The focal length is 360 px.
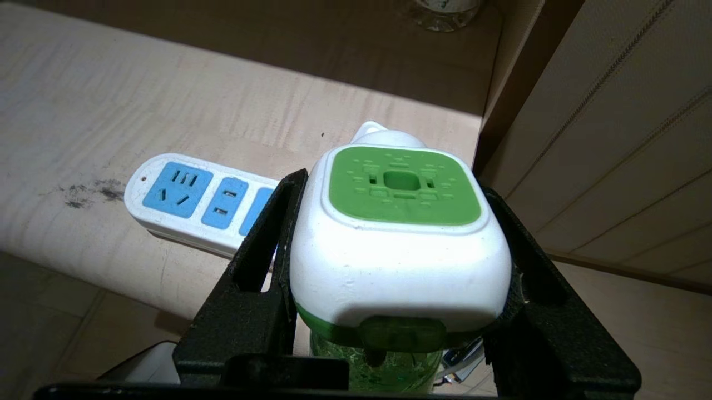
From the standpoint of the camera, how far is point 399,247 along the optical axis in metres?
0.074

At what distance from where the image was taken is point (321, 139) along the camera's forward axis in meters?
0.277

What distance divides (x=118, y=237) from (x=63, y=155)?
0.094 m

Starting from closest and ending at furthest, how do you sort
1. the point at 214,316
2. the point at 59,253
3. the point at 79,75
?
the point at 214,316
the point at 59,253
the point at 79,75

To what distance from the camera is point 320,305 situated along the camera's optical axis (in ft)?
0.246

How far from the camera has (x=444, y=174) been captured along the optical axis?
93mm

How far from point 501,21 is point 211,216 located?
310mm

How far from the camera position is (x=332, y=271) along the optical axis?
7.3 centimetres

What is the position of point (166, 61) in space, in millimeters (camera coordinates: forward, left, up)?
(325, 174, 127)

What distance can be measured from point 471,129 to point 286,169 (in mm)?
144

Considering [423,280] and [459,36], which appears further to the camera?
[459,36]

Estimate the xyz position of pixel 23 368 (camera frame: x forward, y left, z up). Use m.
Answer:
(0.877, 0.818, -0.409)

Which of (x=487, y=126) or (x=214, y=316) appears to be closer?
(x=214, y=316)

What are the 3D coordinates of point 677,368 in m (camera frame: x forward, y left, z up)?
(0.882, -0.786, -0.412)

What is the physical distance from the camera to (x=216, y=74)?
1.035 ft

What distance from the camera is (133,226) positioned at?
24.4 cm

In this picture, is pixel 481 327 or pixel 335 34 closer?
pixel 481 327

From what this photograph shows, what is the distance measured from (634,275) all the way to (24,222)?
1.196m

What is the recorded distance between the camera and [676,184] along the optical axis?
574 mm

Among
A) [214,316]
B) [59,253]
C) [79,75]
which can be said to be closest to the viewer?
[214,316]

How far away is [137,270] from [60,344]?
95.4 centimetres

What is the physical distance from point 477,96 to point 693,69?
310mm

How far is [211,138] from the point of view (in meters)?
0.280
